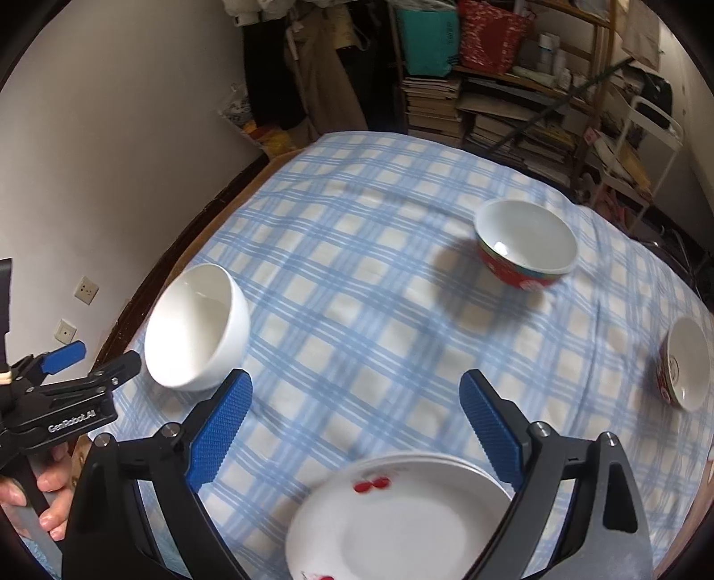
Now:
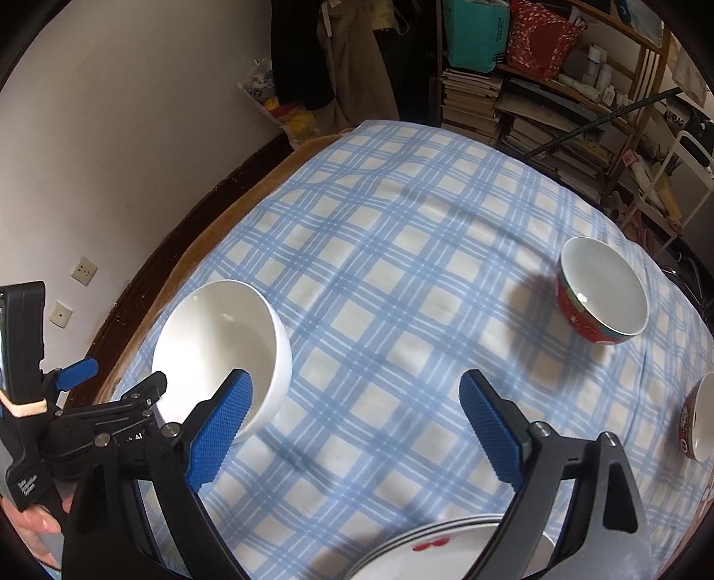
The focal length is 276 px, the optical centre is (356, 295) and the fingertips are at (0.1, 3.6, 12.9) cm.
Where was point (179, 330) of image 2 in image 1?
[166, 313]
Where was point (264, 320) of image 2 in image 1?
[228, 291]
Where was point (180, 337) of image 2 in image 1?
[167, 320]
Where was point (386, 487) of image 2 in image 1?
[331, 431]
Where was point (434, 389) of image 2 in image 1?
[365, 337]
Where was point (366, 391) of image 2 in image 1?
[308, 343]
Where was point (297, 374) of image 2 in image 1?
[257, 336]
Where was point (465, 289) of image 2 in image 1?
[393, 256]
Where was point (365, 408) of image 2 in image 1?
[308, 356]
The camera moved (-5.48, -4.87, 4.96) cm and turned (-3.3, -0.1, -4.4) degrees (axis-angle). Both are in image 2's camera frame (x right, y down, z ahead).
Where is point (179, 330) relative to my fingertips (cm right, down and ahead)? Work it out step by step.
In image 1: (166, 313)
Lens distortion: too large to triangulate
Estimated depth: about 20.9 cm
Right of the camera: about -15.8 cm
Down from the camera: about 3.1 cm
Offset = (right, down, depth) - fingertips = (-15.8, 3.1, 20.9) - (0.1, 3.6, 12.9) = (-15.9, -0.5, 8.0) cm
If I closed now, would that point be between the fingertips? no
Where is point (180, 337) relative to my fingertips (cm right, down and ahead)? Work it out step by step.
In image 1: (167, 320)
Lens distortion: too large to triangulate
Estimated depth: about 21.0 cm
Right of the camera: about -15.9 cm
Down from the camera: about 3.8 cm
Offset = (right, down, depth) - fingertips = (-15.9, 3.8, 21.0) - (0.1, 3.6, 12.9) = (-16.0, 0.2, 8.1) cm
If I closed now, would that point be between the fingertips? no
